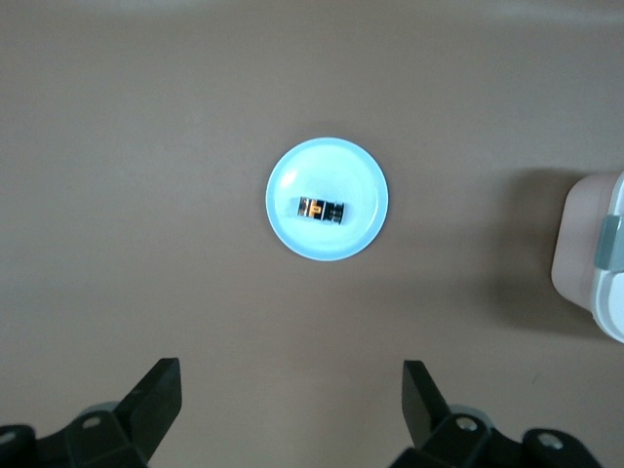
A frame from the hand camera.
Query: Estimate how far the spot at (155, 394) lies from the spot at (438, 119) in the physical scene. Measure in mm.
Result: About 561 millimeters apart.
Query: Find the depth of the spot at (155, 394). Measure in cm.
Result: 12.8 centimeters, roughly.
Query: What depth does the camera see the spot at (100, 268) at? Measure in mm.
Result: Roughly 618 millimeters.
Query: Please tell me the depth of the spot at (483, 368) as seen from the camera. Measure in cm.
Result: It's 61.6 centimeters away.
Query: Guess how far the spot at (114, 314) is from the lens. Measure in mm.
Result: Somewhere near 625 millimeters.
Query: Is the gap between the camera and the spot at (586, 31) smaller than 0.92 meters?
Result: yes
